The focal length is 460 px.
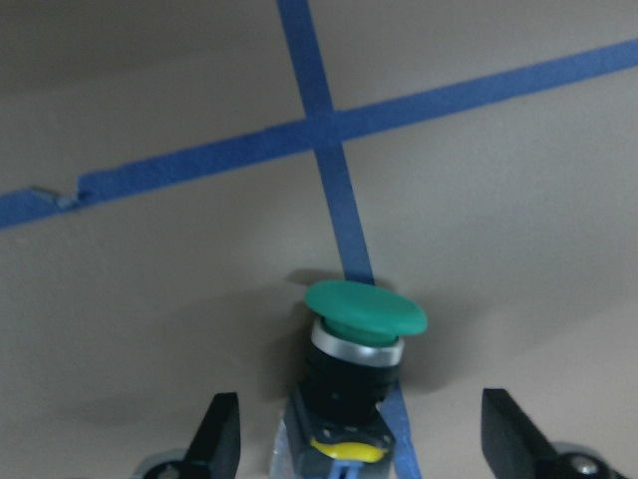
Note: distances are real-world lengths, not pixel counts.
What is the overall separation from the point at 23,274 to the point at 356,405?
0.363 feet

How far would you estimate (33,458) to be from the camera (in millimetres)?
151

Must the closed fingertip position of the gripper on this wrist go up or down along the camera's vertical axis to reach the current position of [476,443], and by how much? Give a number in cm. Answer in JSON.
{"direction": "down", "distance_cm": 2.4}

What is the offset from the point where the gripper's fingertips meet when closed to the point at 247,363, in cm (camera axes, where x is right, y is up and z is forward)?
(-3.8, 1.4, 0.2)

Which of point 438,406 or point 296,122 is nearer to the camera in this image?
point 296,122

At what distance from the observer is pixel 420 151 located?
6.46 inches

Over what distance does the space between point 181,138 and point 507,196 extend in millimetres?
118

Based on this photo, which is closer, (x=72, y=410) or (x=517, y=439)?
(x=517, y=439)

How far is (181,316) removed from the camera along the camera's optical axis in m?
0.15

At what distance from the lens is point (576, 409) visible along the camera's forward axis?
0.20 metres

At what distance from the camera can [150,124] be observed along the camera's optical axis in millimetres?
145

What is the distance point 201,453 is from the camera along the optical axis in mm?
115

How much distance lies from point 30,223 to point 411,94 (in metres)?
0.13

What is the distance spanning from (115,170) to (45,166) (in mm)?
20

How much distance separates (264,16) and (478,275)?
11.9 cm

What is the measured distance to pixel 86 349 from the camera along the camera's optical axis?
15.0cm

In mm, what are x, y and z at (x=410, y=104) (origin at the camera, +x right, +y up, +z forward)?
(31, 48, 161)

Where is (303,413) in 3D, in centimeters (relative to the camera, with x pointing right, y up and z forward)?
(-0.6, -5.4, 14.5)

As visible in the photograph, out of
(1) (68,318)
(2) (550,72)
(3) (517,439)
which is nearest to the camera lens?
(3) (517,439)

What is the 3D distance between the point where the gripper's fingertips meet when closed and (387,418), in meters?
0.02

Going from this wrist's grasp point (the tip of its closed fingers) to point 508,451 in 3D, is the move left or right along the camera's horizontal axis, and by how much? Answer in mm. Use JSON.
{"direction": "right", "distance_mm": 39}

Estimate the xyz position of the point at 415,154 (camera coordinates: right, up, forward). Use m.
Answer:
(0.033, 0.031, 0.164)

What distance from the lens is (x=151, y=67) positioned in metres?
0.14

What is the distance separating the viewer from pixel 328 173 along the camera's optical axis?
15.8 cm

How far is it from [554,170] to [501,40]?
5.2 centimetres

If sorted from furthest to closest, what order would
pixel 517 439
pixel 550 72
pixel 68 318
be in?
pixel 550 72 > pixel 68 318 > pixel 517 439
